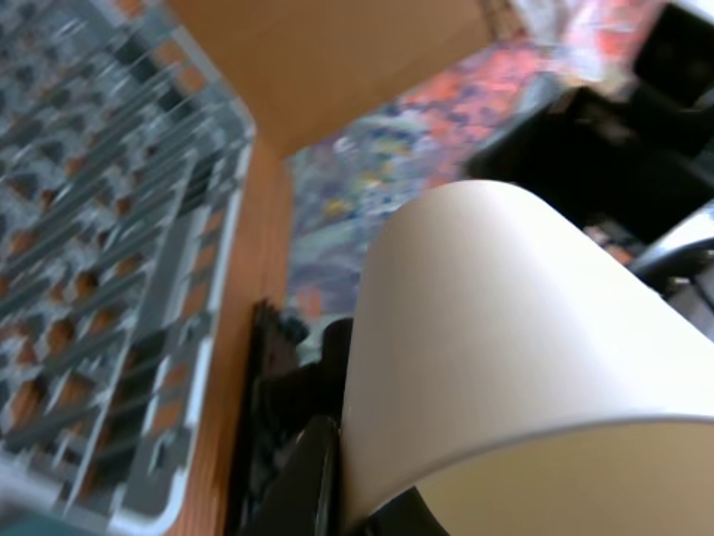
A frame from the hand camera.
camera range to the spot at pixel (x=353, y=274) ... 1123mm
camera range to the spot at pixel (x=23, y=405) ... 299mm
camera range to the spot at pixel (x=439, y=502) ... 113mm
